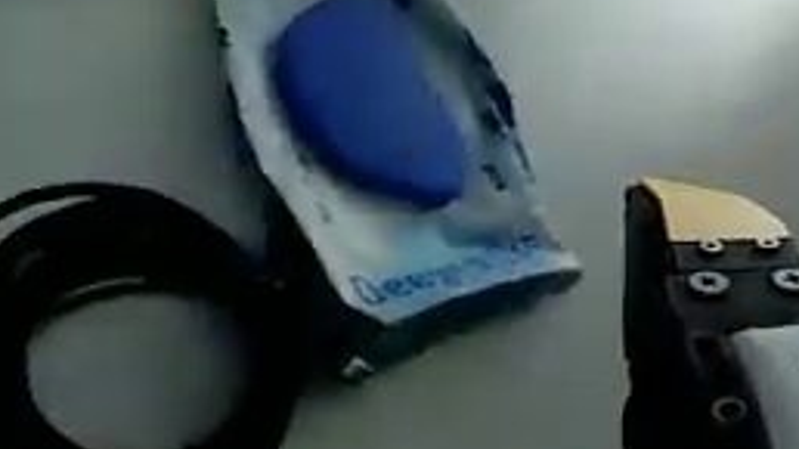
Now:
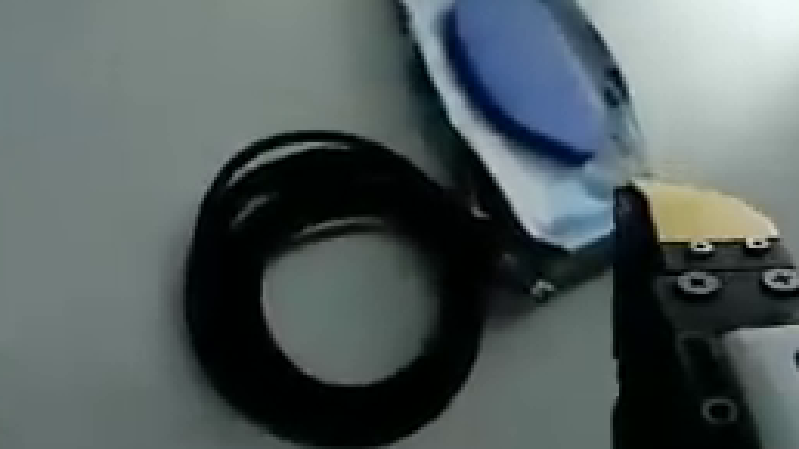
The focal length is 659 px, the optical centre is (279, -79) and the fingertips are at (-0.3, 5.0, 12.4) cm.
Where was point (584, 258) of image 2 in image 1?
[417, 326]
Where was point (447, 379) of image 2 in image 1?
out of view
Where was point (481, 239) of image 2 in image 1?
[291, 301]
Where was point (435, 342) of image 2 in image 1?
[238, 411]
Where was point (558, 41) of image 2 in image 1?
[423, 58]
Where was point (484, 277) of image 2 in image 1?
[303, 338]
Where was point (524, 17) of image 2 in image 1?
[380, 32]
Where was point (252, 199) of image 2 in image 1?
[23, 255]
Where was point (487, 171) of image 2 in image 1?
[299, 226]
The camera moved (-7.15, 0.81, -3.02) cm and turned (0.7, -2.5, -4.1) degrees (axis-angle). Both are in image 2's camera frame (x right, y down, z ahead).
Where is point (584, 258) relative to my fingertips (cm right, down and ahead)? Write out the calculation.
Match in image 1: (417, 326)
Lens distortion: too large to triangulate
Estimated depth ≈ 20.7 cm
Right of the camera ≈ 11.6 cm
Down from the camera ≈ 12.8 cm
From the fingertips = (right, down, depth) - fingertips = (11.6, 12.8, 20.7) - (-0.3, 5.0, 12.4) = (11.9, 7.8, 8.3) cm
Would closing now pinch that exact spot? no
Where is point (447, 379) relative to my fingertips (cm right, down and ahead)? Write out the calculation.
Match in image 1: out of view, so can't triangulate
Estimated depth ≈ 17.3 cm
Right of the camera ≈ 5.5 cm
Down from the camera ≈ 15.0 cm
From the fingertips = (right, down, depth) - fingertips = (5.5, 15.0, 17.3) - (-0.3, 5.0, 12.4) = (5.8, 10.0, 4.9) cm
Would closing now pinch that exact spot? no
